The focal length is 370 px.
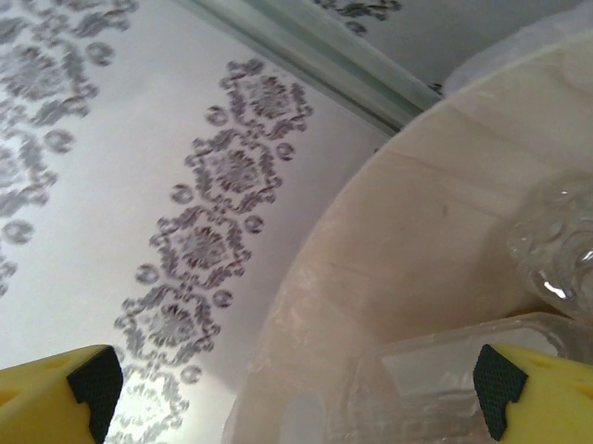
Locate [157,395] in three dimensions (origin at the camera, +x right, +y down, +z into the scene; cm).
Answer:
(-9.9, 12.1, 25.7)

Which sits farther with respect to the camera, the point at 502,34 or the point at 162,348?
the point at 162,348

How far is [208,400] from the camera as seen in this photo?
271 millimetres

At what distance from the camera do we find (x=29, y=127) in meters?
0.214

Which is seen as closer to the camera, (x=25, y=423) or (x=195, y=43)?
(x=25, y=423)

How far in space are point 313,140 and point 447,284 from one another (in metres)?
0.142

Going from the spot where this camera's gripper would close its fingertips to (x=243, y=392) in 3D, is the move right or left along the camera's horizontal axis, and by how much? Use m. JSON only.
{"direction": "left", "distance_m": 0.031}

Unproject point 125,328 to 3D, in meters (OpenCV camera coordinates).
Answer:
(-0.116, 0.070, 0.245)

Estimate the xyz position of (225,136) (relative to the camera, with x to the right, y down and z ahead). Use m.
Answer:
(-0.050, -0.063, 0.258)

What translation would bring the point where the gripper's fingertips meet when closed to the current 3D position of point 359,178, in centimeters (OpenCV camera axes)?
(3.1, -6.0, 9.2)

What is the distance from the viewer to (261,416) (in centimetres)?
20.6

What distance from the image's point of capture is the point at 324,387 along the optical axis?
8.83 inches

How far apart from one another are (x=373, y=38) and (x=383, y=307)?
7.01 inches

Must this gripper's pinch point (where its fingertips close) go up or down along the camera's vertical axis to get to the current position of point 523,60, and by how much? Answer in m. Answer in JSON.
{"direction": "up", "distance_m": 0.089}

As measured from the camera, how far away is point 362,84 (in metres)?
0.262

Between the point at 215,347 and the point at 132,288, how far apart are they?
0.074 meters

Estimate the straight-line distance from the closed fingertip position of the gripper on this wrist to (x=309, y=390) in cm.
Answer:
14.3

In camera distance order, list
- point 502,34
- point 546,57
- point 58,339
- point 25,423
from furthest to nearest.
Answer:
point 58,339
point 502,34
point 546,57
point 25,423

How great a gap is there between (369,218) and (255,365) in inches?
4.17

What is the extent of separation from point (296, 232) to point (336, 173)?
58mm

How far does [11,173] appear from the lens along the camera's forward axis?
0.213m

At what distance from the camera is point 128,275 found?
24.3cm

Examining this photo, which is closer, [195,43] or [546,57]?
[546,57]

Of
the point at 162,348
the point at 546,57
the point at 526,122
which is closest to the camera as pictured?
the point at 546,57

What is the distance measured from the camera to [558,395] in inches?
2.60

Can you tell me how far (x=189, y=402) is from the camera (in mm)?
266
